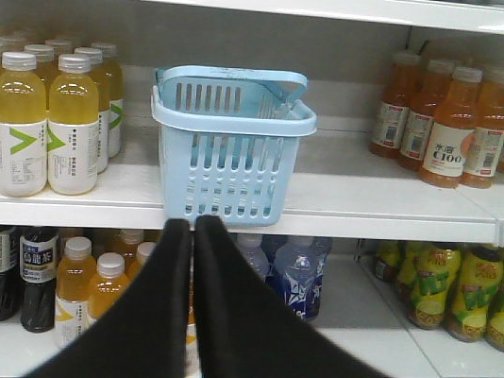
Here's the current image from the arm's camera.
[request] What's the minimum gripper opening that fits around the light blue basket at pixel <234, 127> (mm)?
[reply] 161 millimeters
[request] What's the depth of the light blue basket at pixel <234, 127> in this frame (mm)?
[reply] 513 millimeters
